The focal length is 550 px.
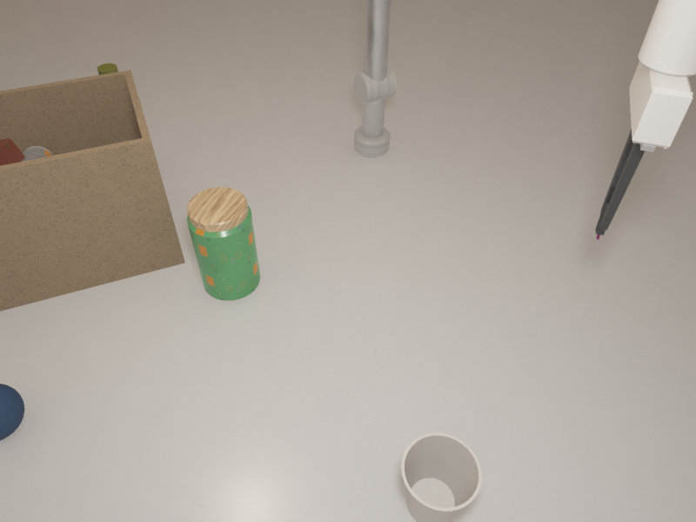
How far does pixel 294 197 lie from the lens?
96.7 centimetres

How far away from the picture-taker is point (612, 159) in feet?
3.48

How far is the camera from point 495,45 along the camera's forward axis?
1.40 meters

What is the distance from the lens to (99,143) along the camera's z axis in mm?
871

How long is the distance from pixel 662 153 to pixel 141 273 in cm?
98.1

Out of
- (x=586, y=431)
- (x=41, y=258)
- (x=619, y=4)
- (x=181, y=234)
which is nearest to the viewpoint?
(x=586, y=431)

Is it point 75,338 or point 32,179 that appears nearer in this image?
point 32,179

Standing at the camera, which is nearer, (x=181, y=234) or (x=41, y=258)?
(x=41, y=258)

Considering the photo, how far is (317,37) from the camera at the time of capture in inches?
55.83

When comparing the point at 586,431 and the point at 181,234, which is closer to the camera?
the point at 586,431

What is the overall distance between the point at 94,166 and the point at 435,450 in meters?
0.53

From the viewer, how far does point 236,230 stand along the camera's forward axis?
71.3cm

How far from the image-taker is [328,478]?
62.2 centimetres

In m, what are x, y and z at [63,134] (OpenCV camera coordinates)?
(-0.431, -0.192, 0.840)

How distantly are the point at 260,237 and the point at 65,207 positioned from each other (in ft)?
0.95

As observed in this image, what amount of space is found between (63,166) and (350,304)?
0.41 m

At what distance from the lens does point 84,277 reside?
79.8 cm

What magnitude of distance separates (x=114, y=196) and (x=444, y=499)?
551 millimetres

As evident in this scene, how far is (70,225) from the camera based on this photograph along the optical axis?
73.3 cm

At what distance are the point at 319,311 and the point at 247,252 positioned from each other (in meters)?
0.13

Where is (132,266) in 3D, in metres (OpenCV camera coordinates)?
(-0.318, 0.008, 0.818)

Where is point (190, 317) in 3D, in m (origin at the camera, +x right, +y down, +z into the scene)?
(-0.221, 0.080, 0.778)

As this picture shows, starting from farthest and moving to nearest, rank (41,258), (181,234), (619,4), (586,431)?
(619,4)
(181,234)
(41,258)
(586,431)
